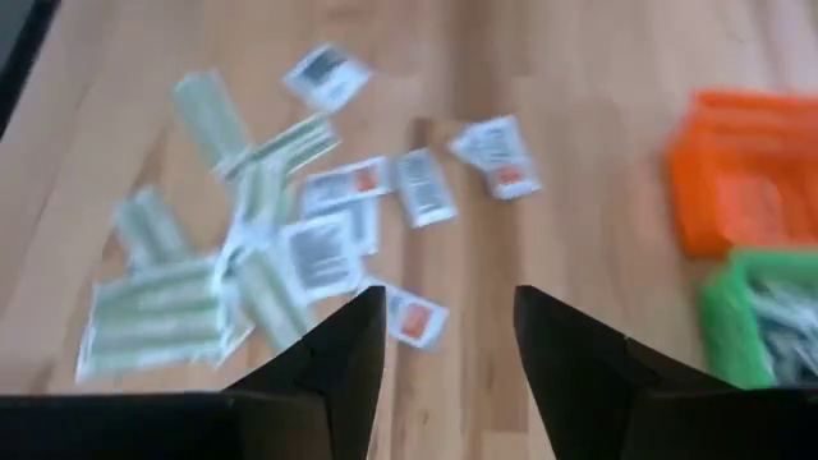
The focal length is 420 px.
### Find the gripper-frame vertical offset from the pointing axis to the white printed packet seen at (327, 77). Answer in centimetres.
5.4 up

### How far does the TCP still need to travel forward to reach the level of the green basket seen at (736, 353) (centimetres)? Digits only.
11.0

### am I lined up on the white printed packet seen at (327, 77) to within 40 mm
No

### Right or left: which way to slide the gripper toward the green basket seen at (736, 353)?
right

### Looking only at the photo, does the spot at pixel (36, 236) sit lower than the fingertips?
No

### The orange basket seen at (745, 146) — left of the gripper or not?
No

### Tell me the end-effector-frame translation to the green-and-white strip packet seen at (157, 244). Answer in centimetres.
19.3 to the left, 5.6 down and 17.2 forward

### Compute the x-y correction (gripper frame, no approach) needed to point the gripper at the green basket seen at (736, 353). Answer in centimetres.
18.3 to the right and 10.1 down

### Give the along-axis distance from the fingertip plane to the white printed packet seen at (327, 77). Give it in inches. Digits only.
10.7

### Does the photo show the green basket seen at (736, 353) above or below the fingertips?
Below

